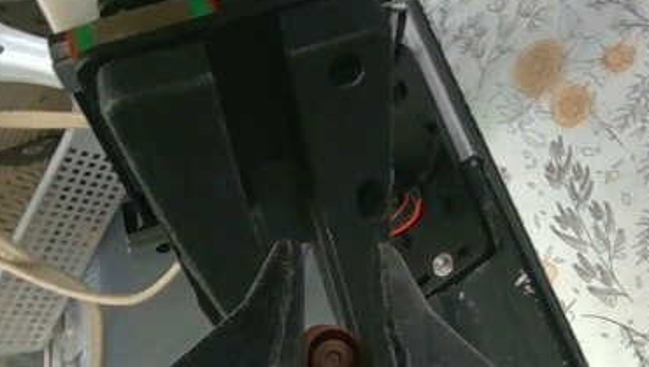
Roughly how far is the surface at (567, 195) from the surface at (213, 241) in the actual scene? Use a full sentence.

The surface at (567, 195) and the surface at (213, 241) sit about 33 centimetres from each other.

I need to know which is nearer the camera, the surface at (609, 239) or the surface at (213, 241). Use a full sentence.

Between the surface at (609, 239) and the surface at (213, 241), the one closer to the camera is the surface at (213, 241).

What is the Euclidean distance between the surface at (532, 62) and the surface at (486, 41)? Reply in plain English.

Straight-line distance, the surface at (532, 62) to the surface at (486, 41): 5 centimetres.

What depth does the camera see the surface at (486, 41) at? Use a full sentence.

In this image, the depth of the surface at (486, 41) is roughly 53 centimetres.

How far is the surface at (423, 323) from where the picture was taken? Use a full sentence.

Seen from the camera, the surface at (423, 323) lies at a depth of 10 centimetres.

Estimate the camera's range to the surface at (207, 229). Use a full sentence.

The range from the camera to the surface at (207, 229) is 16 centimetres.

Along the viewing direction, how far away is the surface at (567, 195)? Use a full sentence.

The camera's distance to the surface at (567, 195) comes out to 44 centimetres.

